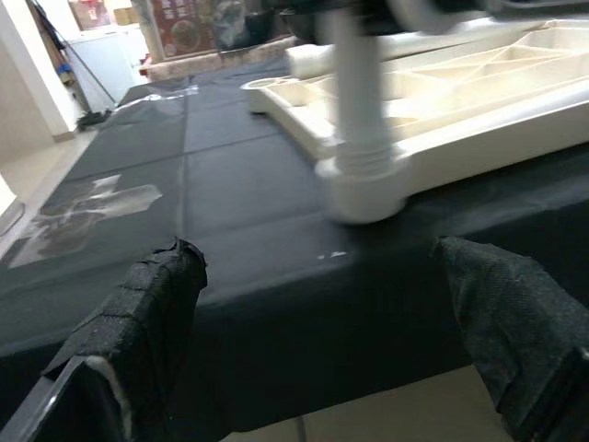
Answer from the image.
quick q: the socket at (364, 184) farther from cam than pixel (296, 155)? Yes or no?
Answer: no
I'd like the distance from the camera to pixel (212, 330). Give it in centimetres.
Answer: 20.5 centimetres
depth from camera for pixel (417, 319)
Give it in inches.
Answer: 8.9 inches
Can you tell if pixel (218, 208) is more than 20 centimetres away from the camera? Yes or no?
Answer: yes
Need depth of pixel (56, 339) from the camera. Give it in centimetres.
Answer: 20.5 centimetres
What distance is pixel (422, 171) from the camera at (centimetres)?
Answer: 22.8 centimetres
